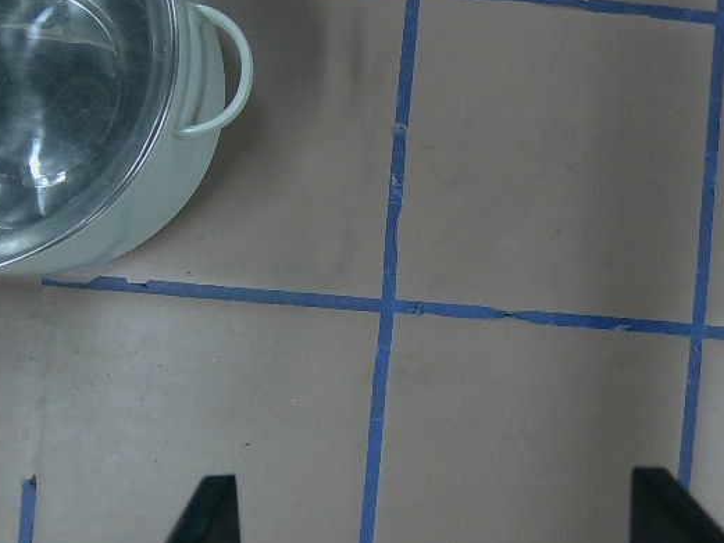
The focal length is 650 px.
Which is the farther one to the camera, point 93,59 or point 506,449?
point 506,449

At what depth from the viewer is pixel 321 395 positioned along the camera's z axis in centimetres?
47.1

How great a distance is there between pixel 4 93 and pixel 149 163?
4.39 inches

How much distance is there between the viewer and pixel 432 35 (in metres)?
0.465

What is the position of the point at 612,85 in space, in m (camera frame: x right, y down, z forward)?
(0.185, -0.138, 0.469)

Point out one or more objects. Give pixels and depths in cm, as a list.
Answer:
- pale loop handle (245, 68): 34.7 cm

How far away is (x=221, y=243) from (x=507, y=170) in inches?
8.46

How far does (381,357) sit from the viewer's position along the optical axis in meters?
0.471

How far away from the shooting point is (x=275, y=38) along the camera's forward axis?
18.21 inches

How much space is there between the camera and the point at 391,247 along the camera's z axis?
0.469m

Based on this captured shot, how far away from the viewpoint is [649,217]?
0.473 meters

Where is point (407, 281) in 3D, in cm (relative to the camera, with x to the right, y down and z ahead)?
(3.3, 0.7, 47.0)

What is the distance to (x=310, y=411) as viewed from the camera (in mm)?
471

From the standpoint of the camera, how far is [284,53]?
1.519 feet

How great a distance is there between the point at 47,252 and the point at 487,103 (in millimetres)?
307

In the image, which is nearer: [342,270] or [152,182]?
[152,182]

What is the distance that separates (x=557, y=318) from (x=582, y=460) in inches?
4.21

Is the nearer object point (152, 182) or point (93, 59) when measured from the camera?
point (152, 182)
